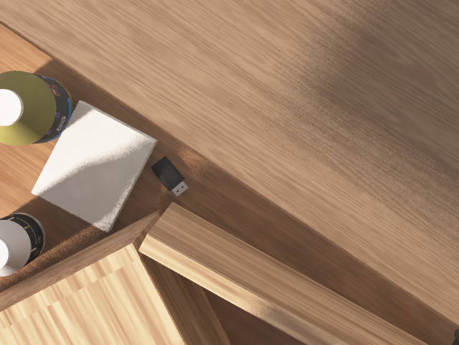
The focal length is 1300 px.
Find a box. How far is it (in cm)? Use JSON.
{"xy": [94, 166], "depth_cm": 123.1}
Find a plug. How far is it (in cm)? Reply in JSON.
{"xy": [169, 176], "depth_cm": 125.8}
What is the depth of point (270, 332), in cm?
127.3
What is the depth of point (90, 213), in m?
1.23
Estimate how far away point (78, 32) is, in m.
2.06
